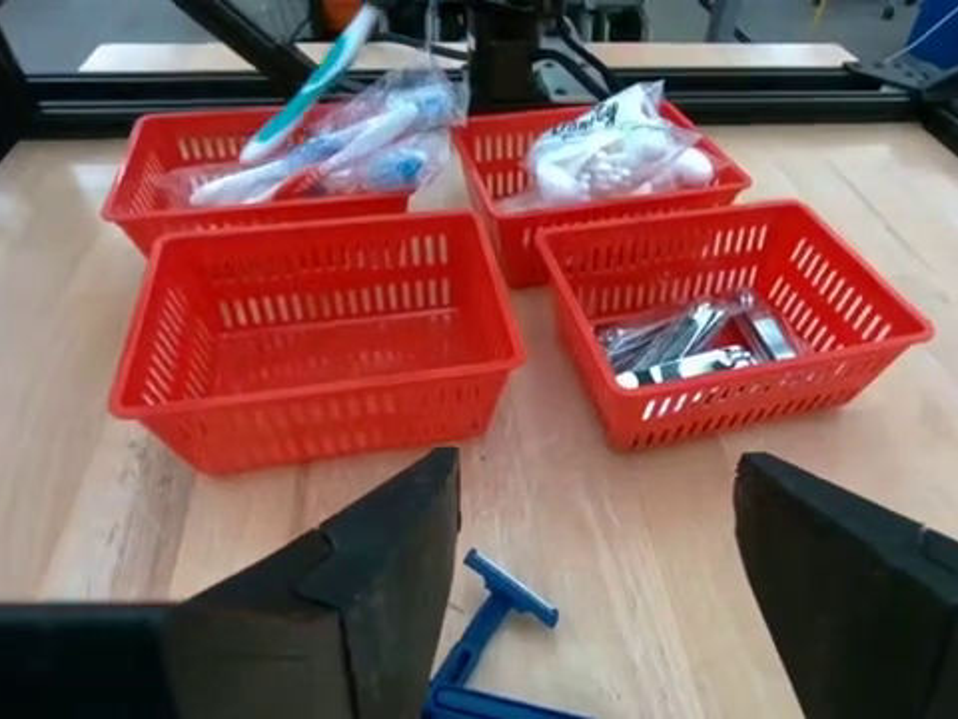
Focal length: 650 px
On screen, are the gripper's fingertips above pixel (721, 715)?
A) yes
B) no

A

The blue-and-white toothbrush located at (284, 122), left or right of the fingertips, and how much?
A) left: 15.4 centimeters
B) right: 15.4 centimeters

A

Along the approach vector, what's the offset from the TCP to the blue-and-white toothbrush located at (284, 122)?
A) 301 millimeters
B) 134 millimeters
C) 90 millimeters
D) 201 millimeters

A

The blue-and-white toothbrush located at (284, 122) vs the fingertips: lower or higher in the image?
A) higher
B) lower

A

